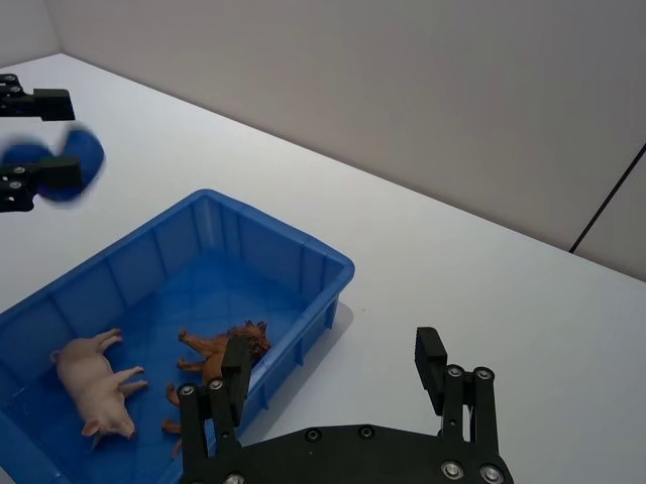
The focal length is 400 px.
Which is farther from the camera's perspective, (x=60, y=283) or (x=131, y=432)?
(x=60, y=283)

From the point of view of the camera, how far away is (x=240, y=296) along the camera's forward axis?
1.257 feet

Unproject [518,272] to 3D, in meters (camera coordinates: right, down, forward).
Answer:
(0.217, 0.033, 0.436)

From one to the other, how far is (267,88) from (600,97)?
1.355 feet

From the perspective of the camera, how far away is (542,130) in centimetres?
41.8

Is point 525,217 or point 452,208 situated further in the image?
point 452,208

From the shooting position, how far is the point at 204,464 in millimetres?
107

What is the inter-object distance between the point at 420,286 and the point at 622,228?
0.234 meters

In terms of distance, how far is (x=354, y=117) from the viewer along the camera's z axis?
534 mm

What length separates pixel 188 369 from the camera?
0.312m

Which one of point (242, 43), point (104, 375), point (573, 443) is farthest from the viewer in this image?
point (242, 43)

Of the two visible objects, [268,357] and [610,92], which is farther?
[610,92]

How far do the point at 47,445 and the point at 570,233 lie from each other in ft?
1.779

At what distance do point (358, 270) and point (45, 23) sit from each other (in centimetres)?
79.4

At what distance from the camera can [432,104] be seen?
18.39 inches

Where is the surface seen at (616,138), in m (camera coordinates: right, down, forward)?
(0.290, -0.102, 0.387)

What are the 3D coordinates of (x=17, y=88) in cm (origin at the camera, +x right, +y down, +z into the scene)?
(-18.2, -9.3, 23.6)

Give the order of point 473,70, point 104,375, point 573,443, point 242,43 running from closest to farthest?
point 104,375 < point 573,443 < point 473,70 < point 242,43

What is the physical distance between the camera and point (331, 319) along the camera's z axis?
35.4cm

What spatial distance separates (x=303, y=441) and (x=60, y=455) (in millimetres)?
258

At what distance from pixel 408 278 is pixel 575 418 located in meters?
0.185

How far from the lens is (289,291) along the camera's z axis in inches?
15.33

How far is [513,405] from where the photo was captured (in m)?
0.327
